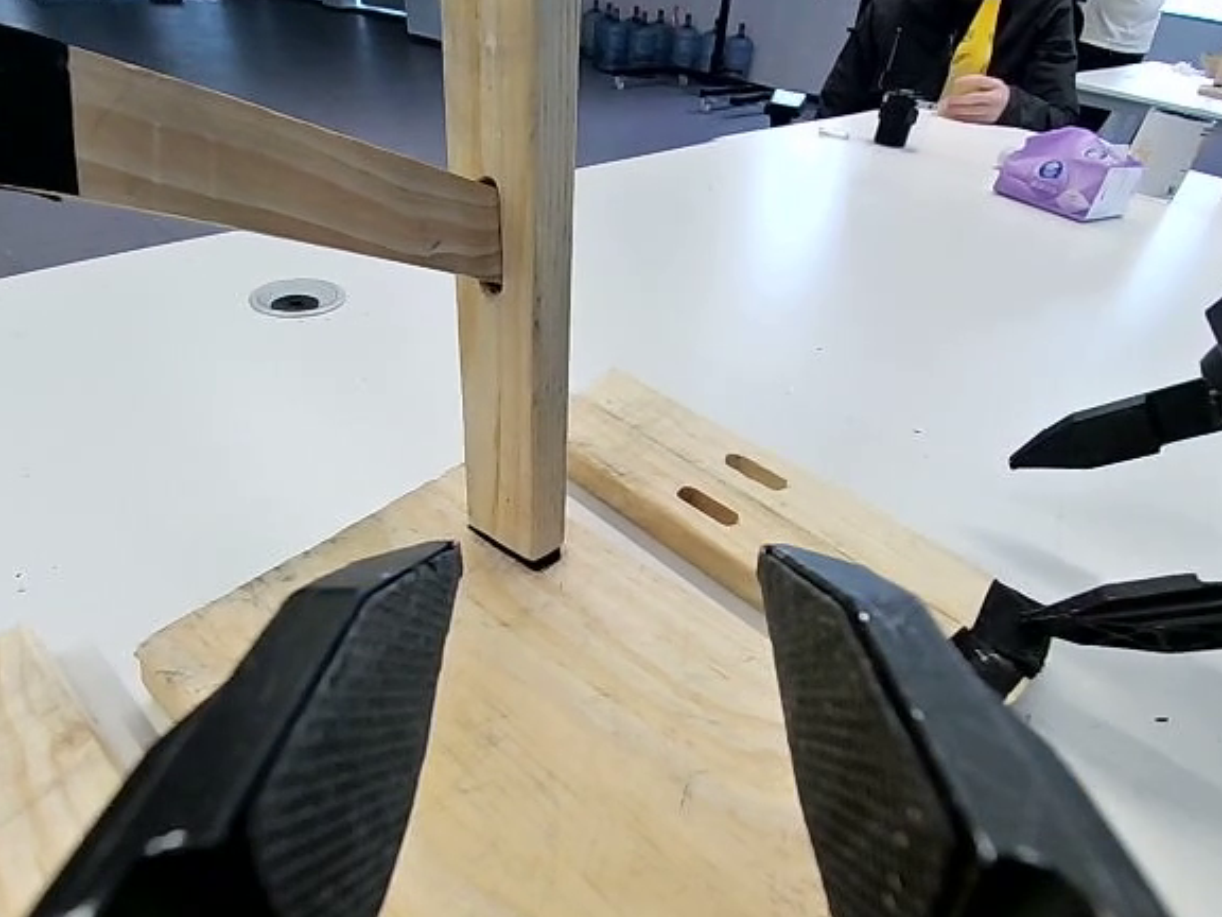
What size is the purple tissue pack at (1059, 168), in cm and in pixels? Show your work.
Physical span ≈ 14.6 cm
Edge pixels: (1011, 151), (1133, 194)
Span in pixels = sqrt((1133 - 1011)^2 + (194 - 151)^2) = 129 px
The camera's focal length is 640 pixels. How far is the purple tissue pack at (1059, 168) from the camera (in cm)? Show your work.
Distance from the camera = focal length * physical span / span in pixels = 640 * 14.6 / 129 = 72.4 cm
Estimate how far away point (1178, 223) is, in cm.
75.3
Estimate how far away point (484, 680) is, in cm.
19.9
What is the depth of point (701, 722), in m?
0.194
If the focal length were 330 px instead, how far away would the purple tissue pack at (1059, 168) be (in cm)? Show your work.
Distance from the camera = focal length * physical span / span in pixels = 330 * 14.6 / 129 = 37.3 cm
